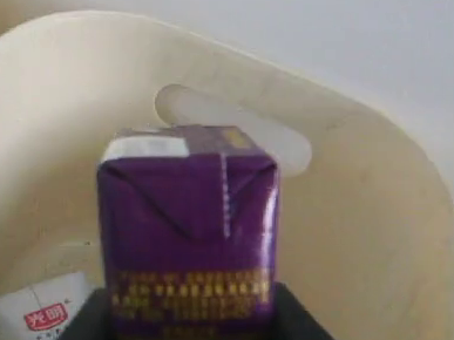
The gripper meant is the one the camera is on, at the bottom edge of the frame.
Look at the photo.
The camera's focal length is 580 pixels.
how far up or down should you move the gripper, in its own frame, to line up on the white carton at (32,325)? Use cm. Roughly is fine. Go 7 cm down.
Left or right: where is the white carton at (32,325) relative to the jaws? Should be left.
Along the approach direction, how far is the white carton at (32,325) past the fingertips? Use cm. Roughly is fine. Approx. 10 cm.
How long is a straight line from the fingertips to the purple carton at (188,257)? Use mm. 41 mm away.
